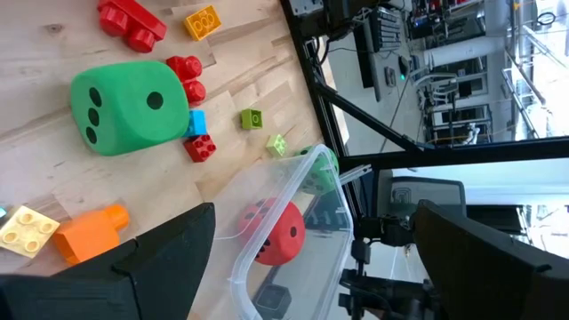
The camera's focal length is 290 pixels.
gripper to the yellow block near column 28, row 229: go left or go right? -> left
Is the red block near column 200, row 148 leftwards compared to the claw? (yes/no) -> yes
Is the blue block near column 196, row 125 to the gripper's left or to its right? -> left
